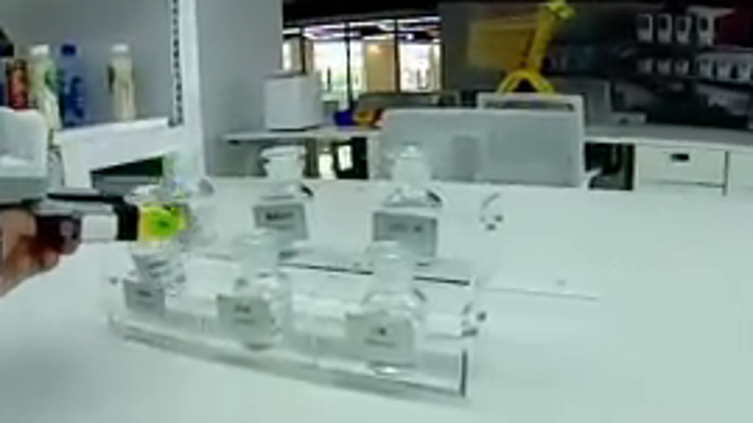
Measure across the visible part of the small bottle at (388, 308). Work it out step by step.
Physical span ≈ 8.8 cm
Edges: (375, 368), (403, 248)
Apparent span = sqrt((403 - 375)^2 + (368 - 248)^2) = 123 px
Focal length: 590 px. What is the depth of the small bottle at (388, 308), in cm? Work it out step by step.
Distance = focal length * physical span / apparent span = 590 * 8.8 / 123 = 42.2 cm
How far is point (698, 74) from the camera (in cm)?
445.6
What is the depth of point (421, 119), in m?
1.298
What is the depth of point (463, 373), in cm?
39.3
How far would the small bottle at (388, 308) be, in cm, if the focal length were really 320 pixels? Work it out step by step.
Distance = focal length * physical span / apparent span = 320 * 8.8 / 123 = 22.9 cm
